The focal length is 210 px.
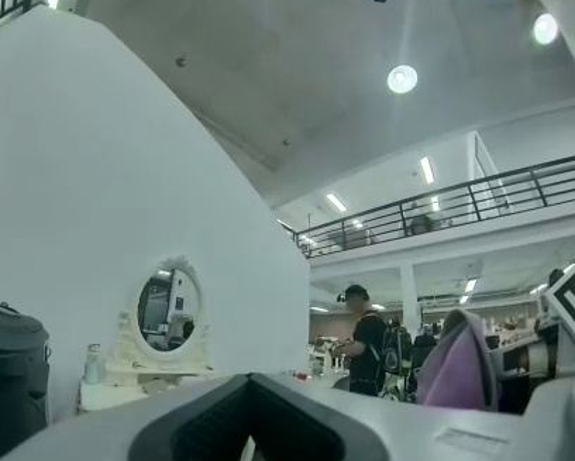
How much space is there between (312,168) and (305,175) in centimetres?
26.2

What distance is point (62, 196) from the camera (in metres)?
0.828

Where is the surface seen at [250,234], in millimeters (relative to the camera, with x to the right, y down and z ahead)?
(-364, 37, 2092)

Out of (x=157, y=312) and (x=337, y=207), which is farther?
(x=337, y=207)

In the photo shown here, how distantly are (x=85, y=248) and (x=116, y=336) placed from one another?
21.85 inches

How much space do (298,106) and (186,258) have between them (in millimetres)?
4781

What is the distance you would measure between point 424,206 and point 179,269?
4.666 meters

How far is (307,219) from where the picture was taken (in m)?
6.661

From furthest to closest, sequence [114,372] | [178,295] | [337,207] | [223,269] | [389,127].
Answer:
[337,207]
[389,127]
[223,269]
[178,295]
[114,372]

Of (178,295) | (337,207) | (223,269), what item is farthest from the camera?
(337,207)

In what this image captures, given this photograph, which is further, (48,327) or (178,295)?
(178,295)

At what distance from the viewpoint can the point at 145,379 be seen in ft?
2.942

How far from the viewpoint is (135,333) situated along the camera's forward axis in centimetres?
97.5

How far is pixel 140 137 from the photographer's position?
137.6cm

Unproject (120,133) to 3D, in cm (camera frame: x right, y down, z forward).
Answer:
(-116.2, -77.9, 123.9)

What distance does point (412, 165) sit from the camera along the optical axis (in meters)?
5.321

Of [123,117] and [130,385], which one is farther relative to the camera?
[123,117]

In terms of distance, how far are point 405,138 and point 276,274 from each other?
14.991 feet

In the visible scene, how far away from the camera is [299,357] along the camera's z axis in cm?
221.0

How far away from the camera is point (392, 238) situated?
4303 millimetres

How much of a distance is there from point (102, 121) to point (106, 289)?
1208 millimetres

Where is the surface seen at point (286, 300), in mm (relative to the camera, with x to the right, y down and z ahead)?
(8, 775, 2286)

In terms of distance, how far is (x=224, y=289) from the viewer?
162.9 cm
